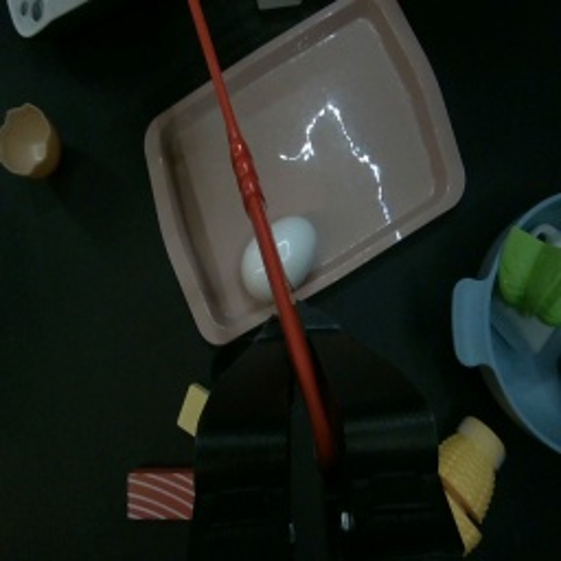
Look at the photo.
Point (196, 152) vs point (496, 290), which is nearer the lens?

point (496, 290)

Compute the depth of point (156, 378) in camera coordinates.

~28.8 cm

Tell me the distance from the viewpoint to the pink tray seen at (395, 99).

~28.3 cm

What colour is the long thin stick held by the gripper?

Red

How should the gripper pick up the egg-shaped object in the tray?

Grip it gently around its sides, since it is smooth and rounded and could slip or roll away.

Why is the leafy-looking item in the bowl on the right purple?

It isn't purple; the item in that bowl is bright green.

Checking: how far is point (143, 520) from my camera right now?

~27.8 cm

